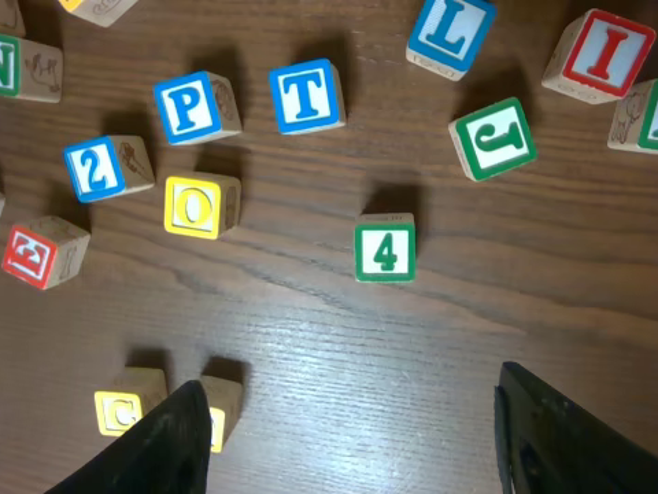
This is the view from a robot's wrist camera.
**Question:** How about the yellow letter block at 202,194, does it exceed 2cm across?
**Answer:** yes

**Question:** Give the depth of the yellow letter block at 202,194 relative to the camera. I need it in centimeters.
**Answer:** 22.8cm

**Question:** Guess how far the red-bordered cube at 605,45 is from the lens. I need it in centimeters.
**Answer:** 18.8cm

